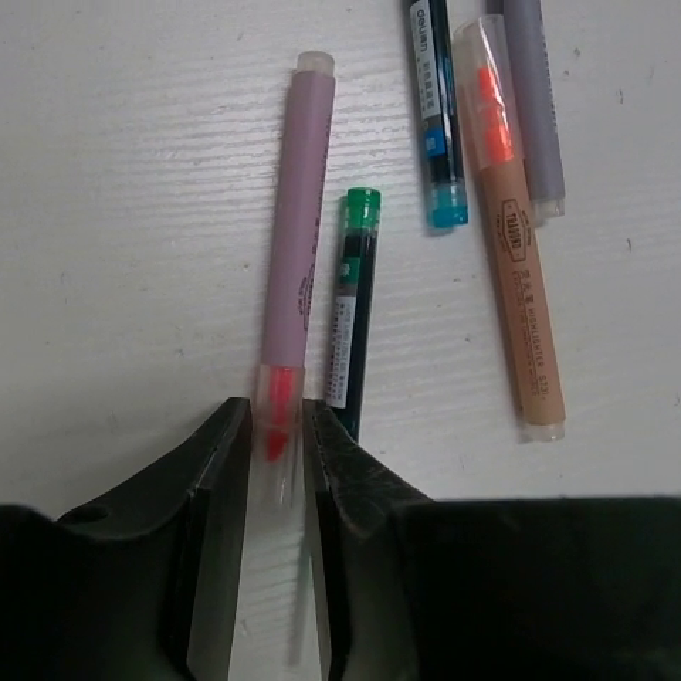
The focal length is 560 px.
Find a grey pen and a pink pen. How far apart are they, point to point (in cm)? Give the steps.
Grey pen: at (524, 20), depth ~ 14.9 cm
Pink pen: at (309, 105), depth ~ 14.3 cm
Difference in the image plane ~ 6.4 cm
Depth difference = 14.9 - 14.3 = 0.6 cm
Straight-line distance = sqrt(difference in the image plane**2 + depth difference**2) = sqrt(6.4**2 + 0.6**2) = 6.4 cm
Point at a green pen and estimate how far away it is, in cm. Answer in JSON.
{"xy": [363, 202], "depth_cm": 14.8}
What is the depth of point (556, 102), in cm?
16.2
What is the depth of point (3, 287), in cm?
14.1
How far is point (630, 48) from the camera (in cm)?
16.4
